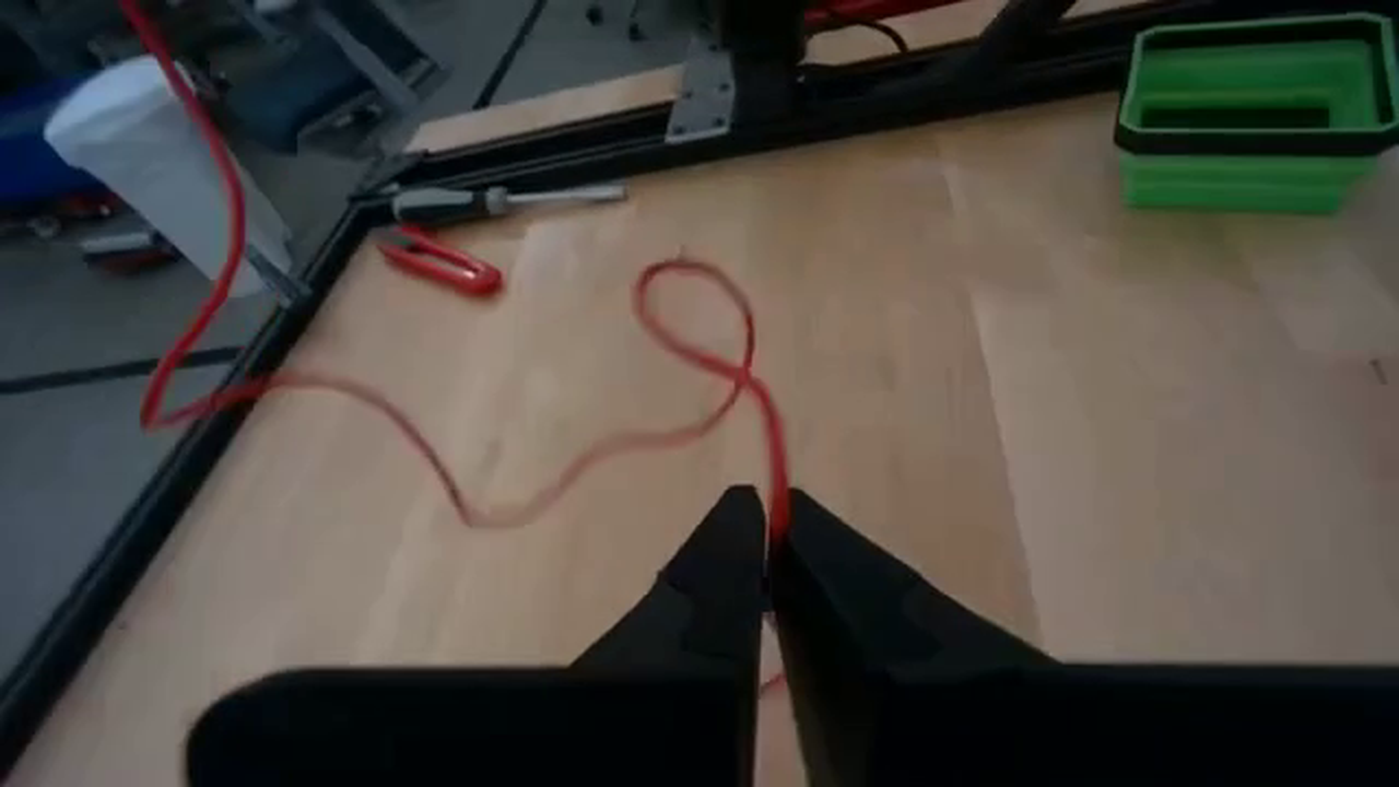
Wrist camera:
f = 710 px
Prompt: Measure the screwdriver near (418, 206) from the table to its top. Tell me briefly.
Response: The screwdriver near (418, 206) rises 25 millimetres from the table.

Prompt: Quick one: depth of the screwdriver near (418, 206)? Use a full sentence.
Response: Looking through the camera, the screwdriver near (418, 206) is about 567 millimetres away.

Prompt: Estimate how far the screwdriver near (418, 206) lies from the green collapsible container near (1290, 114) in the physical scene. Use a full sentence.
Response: The distance from the green collapsible container near (1290, 114) to the screwdriver near (418, 206) is 585 millimetres.

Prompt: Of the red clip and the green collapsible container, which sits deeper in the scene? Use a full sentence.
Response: Of the red clip and the green collapsible container, the more remote from the camera is the red clip.

